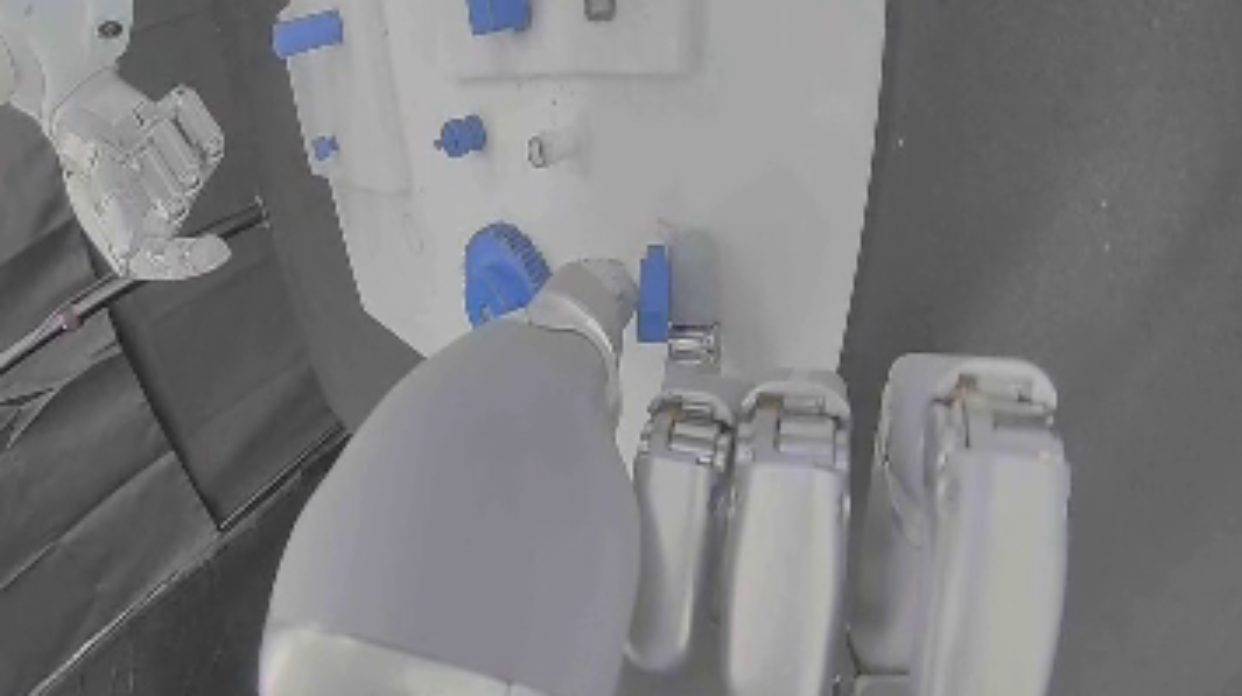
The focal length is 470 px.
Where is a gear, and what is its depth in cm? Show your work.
Location: (505, 274)
Edge pixels: (464, 282), (539, 252)
Size in the image = √((539 - 464)² + (282 - 252)²) = 81 px
Physical size ≈ 3.5 cm
Depth = focal length × physical size / size in the image = 470 × 3.5 / 81 = 20.3 cm
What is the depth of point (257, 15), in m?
0.387
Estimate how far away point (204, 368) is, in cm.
96.4
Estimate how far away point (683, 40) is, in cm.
11.7
